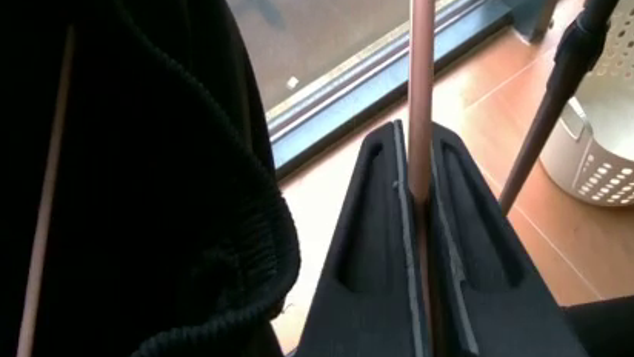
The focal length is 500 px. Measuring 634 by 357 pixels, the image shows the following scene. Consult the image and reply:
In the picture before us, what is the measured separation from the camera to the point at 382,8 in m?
1.228

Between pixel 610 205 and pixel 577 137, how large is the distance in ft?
0.989

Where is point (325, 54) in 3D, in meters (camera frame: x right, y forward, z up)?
(0.022, 1.260, 0.311)

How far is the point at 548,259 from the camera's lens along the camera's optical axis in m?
1.102

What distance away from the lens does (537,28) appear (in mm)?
1304

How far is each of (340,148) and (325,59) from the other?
0.237m

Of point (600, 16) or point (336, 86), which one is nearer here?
point (600, 16)

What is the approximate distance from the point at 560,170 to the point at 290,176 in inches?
26.34

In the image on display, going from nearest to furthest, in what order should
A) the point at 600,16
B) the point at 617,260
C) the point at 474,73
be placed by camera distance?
the point at 600,16, the point at 617,260, the point at 474,73

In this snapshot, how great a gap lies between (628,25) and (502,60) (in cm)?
36.8

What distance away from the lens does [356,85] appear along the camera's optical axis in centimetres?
135.8

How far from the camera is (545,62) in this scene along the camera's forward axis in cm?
132.5

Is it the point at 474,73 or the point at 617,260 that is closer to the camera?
the point at 617,260

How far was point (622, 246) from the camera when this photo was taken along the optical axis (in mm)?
1079

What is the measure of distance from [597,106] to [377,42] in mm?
591

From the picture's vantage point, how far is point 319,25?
1.165 meters

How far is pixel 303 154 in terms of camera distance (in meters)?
1.318

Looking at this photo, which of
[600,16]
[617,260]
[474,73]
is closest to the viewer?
[600,16]

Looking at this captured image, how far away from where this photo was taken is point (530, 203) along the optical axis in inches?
45.76

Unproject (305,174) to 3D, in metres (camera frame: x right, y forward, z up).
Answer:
(-0.028, 1.336, 0.012)

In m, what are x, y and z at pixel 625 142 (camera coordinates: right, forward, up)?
(0.749, 1.146, 0.087)

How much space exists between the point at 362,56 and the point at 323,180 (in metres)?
0.349

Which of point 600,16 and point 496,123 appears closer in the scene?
point 600,16
